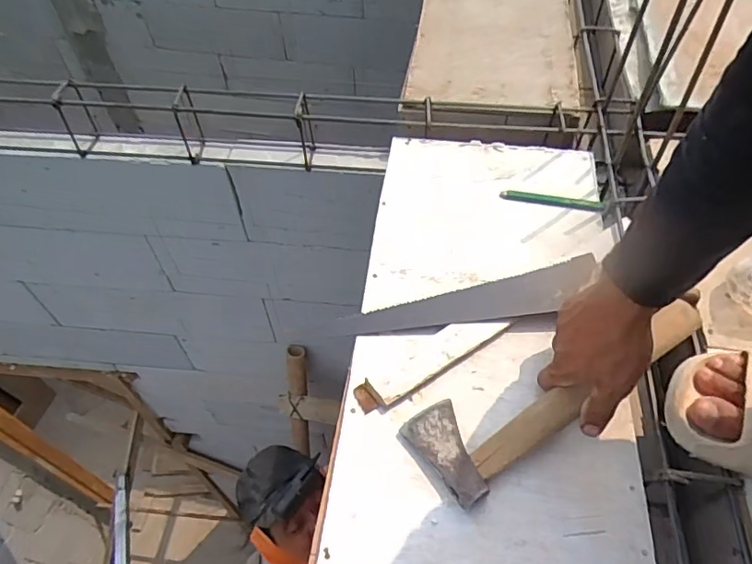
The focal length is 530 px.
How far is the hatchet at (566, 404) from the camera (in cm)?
51.3
